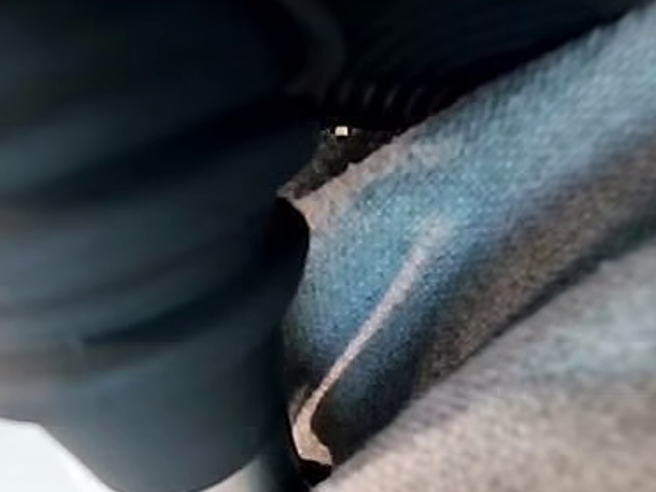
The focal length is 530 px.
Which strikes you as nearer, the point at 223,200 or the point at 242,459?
the point at 223,200

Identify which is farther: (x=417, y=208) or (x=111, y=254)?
(x=417, y=208)

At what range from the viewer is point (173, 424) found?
0.230ft

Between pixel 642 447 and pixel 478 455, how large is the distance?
0.019 meters

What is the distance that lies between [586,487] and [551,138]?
0.050 m

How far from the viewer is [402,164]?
8.1 cm

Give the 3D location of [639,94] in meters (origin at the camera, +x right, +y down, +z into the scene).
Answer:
(0.045, -0.021, 0.080)

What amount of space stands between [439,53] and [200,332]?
0.164ft

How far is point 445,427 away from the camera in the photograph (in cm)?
7.1

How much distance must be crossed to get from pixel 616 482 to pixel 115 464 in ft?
0.211

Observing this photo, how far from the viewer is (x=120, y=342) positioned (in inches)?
2.38

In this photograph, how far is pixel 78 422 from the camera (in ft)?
0.212

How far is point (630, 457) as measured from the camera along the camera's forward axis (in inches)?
2.07

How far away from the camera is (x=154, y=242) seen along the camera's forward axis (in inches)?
2.12

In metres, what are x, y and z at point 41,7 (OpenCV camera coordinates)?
(-0.020, -0.017, 0.042)

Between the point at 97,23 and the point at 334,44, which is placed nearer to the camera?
the point at 97,23

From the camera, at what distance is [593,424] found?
0.058m

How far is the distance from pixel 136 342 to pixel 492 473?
4.5 centimetres

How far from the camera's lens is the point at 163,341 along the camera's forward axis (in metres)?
0.061

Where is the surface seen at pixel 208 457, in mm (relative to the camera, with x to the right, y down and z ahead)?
(-18, 31, 76)
